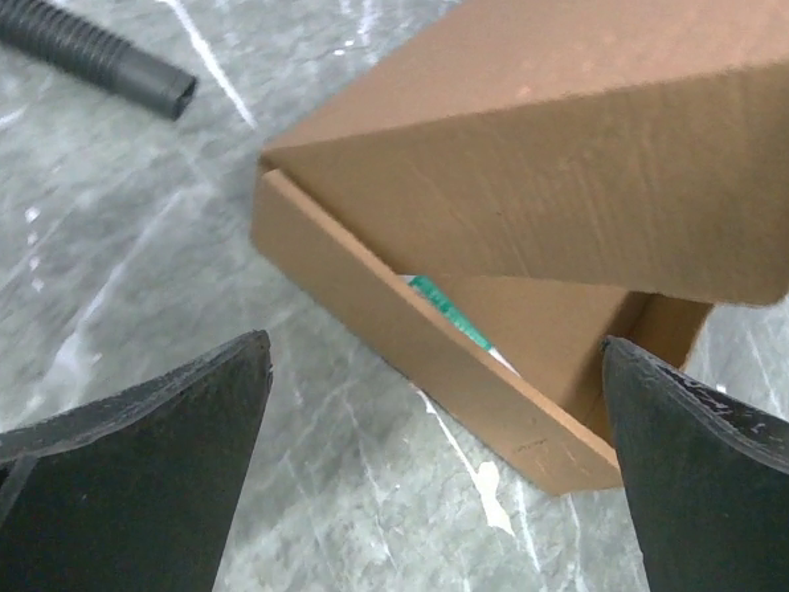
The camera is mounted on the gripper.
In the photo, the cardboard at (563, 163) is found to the right of the gripper.
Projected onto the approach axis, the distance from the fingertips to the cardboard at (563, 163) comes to 3 centimetres.
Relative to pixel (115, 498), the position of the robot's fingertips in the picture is higher.
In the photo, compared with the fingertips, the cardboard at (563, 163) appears higher.
